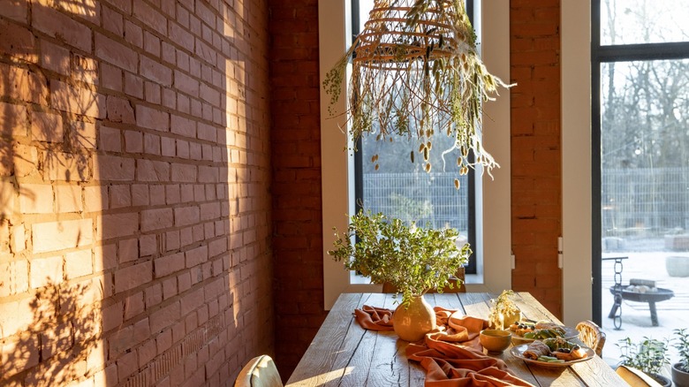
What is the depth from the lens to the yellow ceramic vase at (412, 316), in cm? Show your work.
Edges: (414, 295), (414, 342)
True size across the line of sight ≈ 17.1 cm
Size in pixels = 342 − 295 = 47 px
Focal length ≈ 620 px
Distance from the camera = focal length × true size / size in pixels = 620 × 17.1 / 47 = 225.6 cm
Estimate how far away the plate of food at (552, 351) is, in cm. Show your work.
Edges: (512, 355), (593, 351)
True size across the line of sight ≈ 26.1 cm
Size in pixels = √((593 − 512)² + (355 − 351)²) = 81 px
Distance from the camera = focal length × true size / size in pixels = 620 × 26.1 / 81 = 199.8 cm
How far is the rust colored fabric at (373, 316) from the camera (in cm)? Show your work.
Edges: (353, 315), (392, 322)
True size across the line of sight ≈ 16.4 cm
Size in pixels = √((392 − 353)² + (322 − 315)²) = 40 px
Distance from the camera = focal length × true size / size in pixels = 620 × 16.4 / 40 = 254.2 cm
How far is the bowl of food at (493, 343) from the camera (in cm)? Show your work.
Edges: (479, 340), (511, 340)
True size across the line of sight ≈ 10.8 cm
Size in pixels = 511 − 479 = 32 px
Distance from the camera = focal length × true size / size in pixels = 620 × 10.8 / 32 = 209.2 cm
